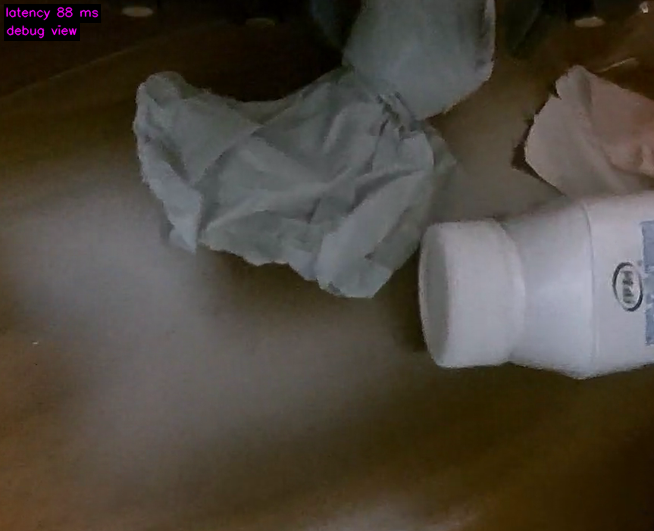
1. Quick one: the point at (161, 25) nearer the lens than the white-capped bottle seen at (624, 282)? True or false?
false
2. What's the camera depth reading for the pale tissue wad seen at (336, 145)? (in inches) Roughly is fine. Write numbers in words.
five inches
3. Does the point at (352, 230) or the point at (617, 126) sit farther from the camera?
the point at (617, 126)
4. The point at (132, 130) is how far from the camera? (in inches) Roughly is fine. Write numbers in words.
seven inches
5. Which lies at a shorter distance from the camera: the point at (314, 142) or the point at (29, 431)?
the point at (314, 142)
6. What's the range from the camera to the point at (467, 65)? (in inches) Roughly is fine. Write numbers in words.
five inches
